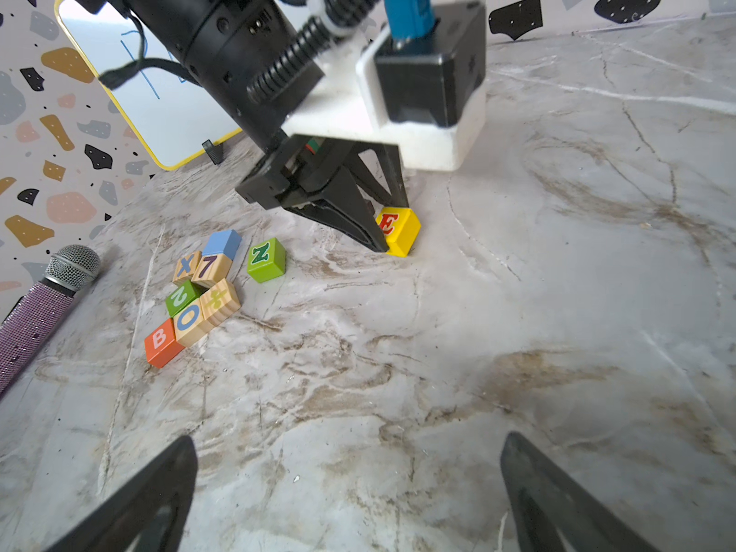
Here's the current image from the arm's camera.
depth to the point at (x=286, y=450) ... 19.4 centimetres.
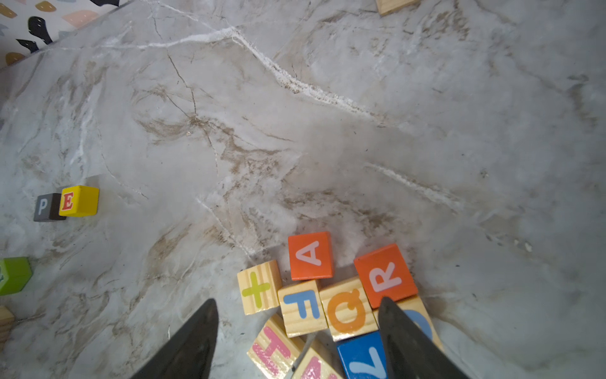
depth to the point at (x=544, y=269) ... 12.4 centimetres.
